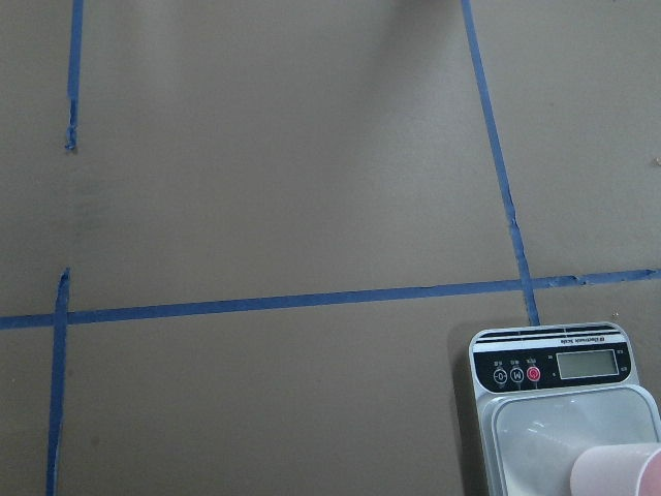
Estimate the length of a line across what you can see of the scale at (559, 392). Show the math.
Actual size ≈ 14.7 cm
Edge pixels: (478, 419), (650, 395)
Size in pixels = √((650 − 478)² + (419 − 395)²) = 174 px
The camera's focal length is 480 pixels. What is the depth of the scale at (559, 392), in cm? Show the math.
Depth = focal length × actual size ÷ size in pixels = 480 × 14.7 ÷ 174 = 40.6 cm
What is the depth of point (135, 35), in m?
0.461
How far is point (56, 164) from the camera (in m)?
0.417
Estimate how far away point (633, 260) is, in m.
0.464
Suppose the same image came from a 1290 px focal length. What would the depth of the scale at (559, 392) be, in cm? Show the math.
Depth = focal length × actual size ÷ size in pixels = 1290 × 14.7 ÷ 174 = 109.0 cm
